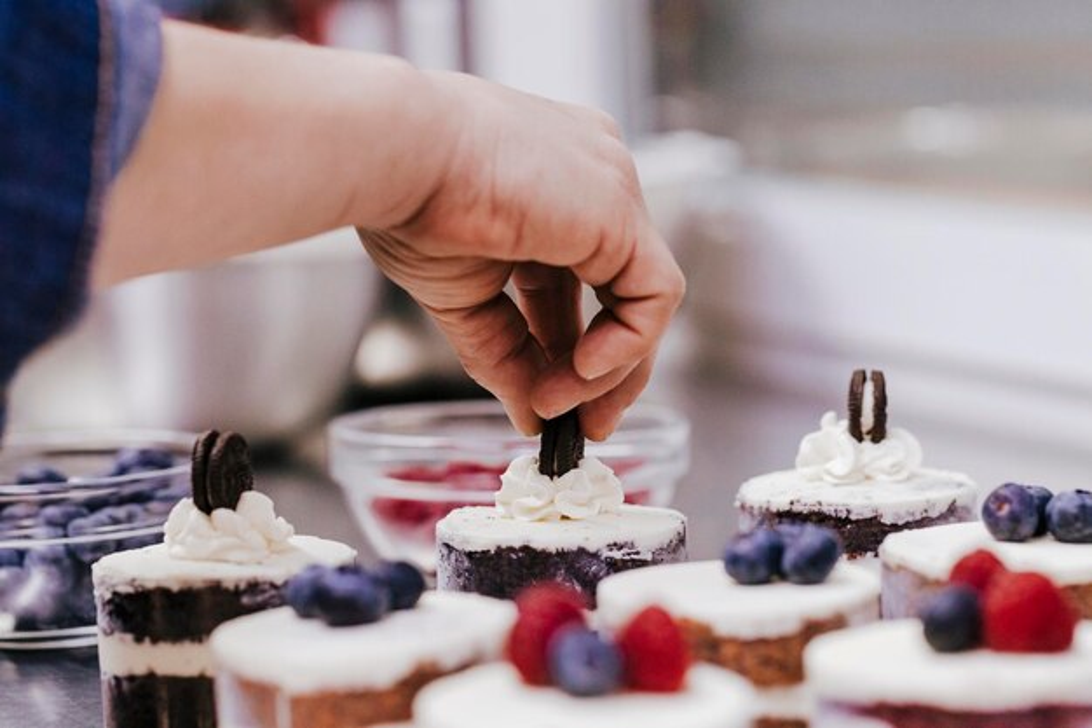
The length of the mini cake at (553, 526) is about 0.069m.
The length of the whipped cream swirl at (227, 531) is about 0.034m.
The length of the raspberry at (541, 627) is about 0.022m.
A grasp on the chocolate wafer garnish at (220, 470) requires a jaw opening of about 0.021m.
